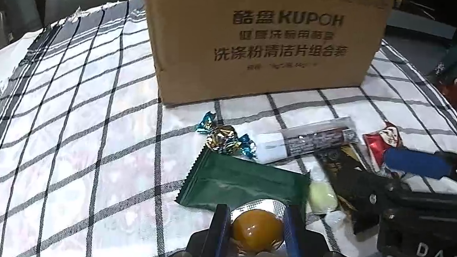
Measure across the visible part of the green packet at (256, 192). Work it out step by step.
Physical size ≈ 8.9 cm
Endpoints: (188, 174), (305, 205)
Size in pixels = √((305 - 188)² + (205 - 174)²) = 121 px
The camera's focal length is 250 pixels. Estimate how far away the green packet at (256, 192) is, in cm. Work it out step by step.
Depth = focal length × physical size / size in pixels = 250 × 8.9 / 121 = 18.4 cm
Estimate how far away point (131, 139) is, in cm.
20.7
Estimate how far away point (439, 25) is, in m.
2.154
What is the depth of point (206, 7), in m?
0.162
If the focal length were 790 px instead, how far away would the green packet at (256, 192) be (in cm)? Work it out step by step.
Depth = focal length × physical size / size in pixels = 790 × 8.9 / 121 = 58.1 cm
